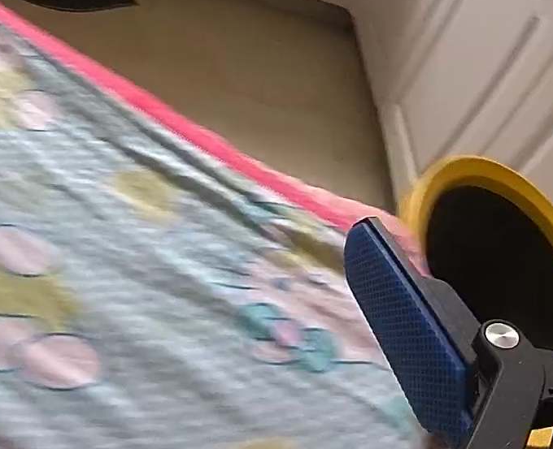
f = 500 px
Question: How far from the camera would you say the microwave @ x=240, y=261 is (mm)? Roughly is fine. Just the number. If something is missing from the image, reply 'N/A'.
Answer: N/A

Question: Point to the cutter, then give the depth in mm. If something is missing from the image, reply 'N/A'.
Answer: N/A

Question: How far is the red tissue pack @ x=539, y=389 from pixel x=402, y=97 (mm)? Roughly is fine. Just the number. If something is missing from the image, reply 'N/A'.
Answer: N/A

Question: distance camera the patterned tablecloth @ x=52, y=311
Measure in mm. Roughly is fine. Just the number. If something is missing from the image, reply 'N/A'.
Answer: 200

Question: I want to know how far pixel x=163, y=385 is from the camera. Measure in mm. Roughly is fine. Just the number.
Answer: 205

Question: How far is pixel x=406, y=190 from pixel x=266, y=135 (mm)? Roughly is fine. Just the number.
Answer: 359

